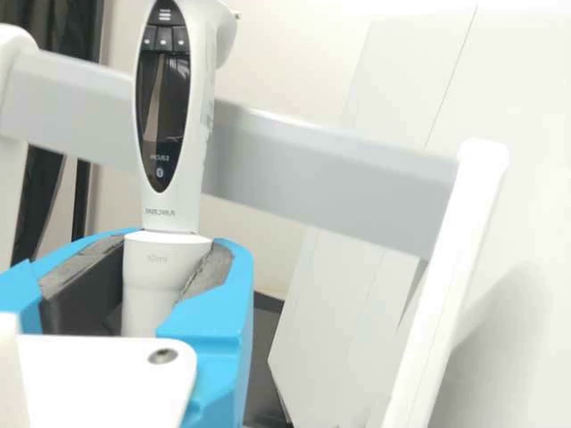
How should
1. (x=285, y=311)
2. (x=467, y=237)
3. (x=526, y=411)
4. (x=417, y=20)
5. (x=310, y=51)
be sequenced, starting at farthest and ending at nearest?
(x=310, y=51) → (x=285, y=311) → (x=417, y=20) → (x=526, y=411) → (x=467, y=237)

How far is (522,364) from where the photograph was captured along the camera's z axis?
0.741 feet

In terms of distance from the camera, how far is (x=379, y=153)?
198mm

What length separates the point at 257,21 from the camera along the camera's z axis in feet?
2.980

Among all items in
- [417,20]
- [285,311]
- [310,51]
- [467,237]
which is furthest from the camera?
[310,51]

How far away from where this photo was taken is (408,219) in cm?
19.6

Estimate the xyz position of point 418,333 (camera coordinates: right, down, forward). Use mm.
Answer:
(63, 59, 191)

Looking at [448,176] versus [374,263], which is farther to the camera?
[374,263]

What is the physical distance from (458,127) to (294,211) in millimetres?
158

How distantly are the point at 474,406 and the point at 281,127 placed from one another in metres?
0.213

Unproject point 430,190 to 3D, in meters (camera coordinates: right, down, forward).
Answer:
(0.070, -0.012, 0.193)

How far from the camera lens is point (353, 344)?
0.367 meters

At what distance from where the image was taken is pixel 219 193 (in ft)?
0.703

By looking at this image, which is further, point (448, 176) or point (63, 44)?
point (63, 44)

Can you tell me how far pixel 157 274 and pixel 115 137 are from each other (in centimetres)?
13.5

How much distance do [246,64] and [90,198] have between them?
59.5 cm

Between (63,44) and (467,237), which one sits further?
(63,44)

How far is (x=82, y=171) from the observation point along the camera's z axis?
3.598ft

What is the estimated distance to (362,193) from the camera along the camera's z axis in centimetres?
19.9

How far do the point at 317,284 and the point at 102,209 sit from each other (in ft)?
2.914

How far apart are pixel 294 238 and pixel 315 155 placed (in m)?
0.738

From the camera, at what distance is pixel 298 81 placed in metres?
0.913

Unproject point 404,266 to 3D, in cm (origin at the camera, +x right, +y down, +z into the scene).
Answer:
(9.4, 4.3, 31.7)
